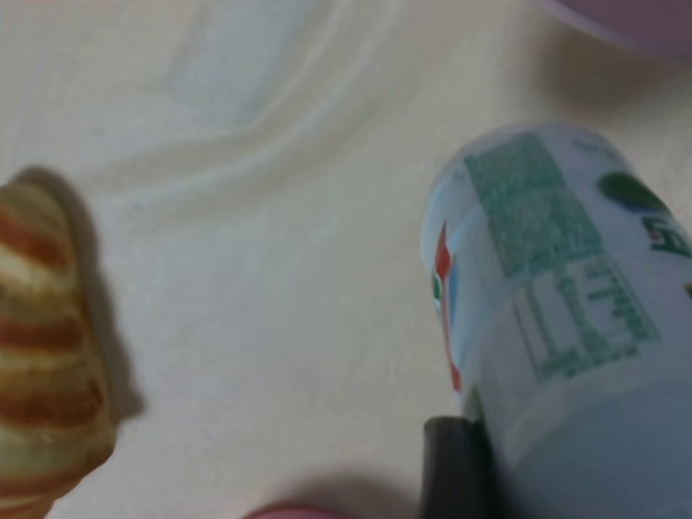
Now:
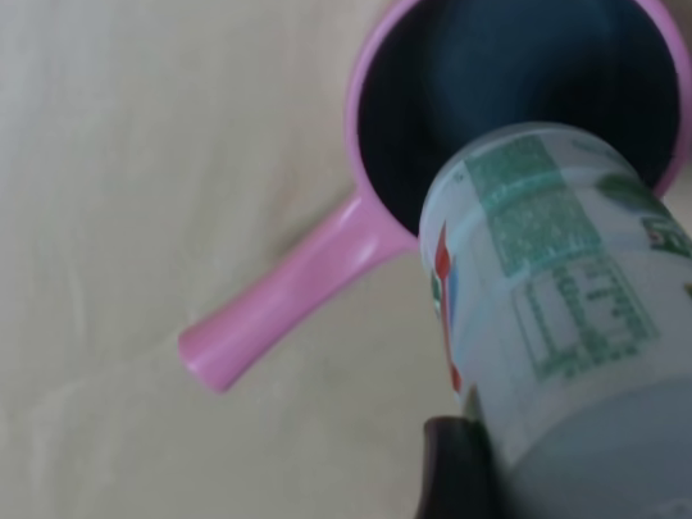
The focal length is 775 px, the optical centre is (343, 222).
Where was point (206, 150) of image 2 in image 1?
out of view
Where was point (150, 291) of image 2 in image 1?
out of view
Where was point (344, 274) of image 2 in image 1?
out of view
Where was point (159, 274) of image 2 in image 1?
out of view
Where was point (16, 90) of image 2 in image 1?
out of view
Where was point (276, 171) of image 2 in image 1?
out of view
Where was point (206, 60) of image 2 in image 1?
out of view
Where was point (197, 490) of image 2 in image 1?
out of view
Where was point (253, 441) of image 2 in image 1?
out of view
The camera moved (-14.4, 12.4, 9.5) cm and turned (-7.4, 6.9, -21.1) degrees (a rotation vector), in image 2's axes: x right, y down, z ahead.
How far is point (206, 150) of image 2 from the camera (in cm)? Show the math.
Same point in image 1: out of view, so can't triangulate
Estimated depth ≈ 25.3 cm
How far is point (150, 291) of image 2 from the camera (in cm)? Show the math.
Same point in image 1: out of view, so can't triangulate
Estimated depth ≈ 27.9 cm
